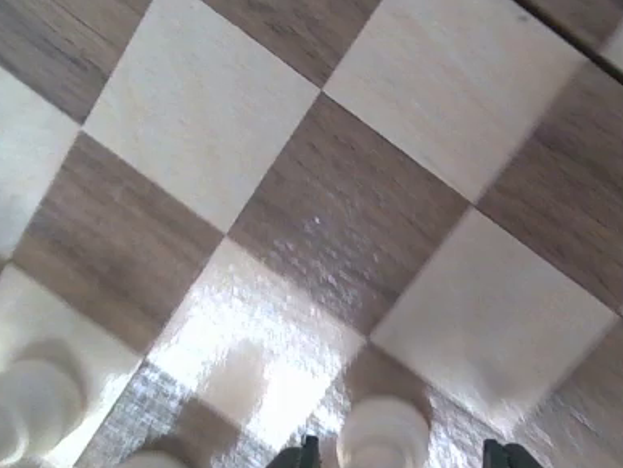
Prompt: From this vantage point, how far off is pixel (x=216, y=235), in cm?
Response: 11.1

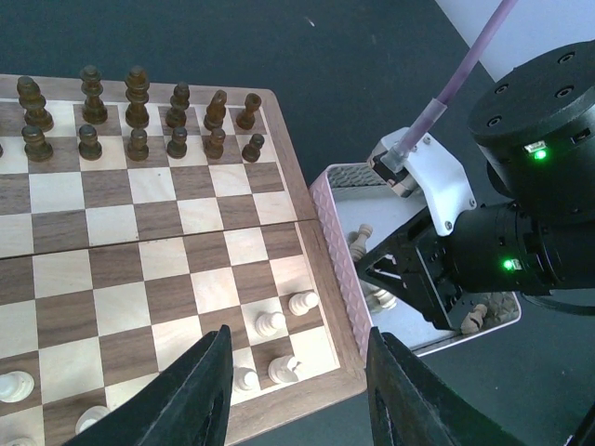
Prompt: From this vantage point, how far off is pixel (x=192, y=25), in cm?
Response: 38.8

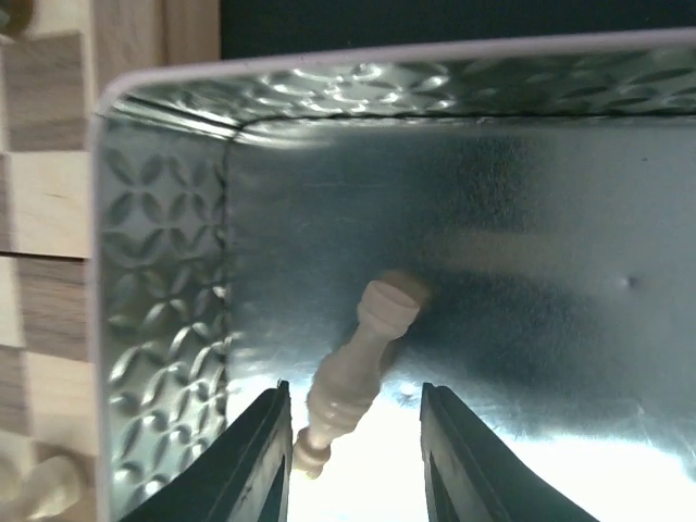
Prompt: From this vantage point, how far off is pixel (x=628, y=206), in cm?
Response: 9.2

